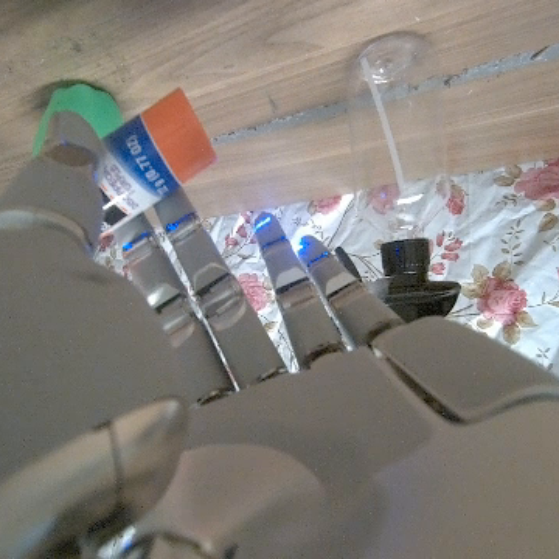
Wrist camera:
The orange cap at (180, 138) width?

1.7 cm

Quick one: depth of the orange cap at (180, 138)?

12.3 cm

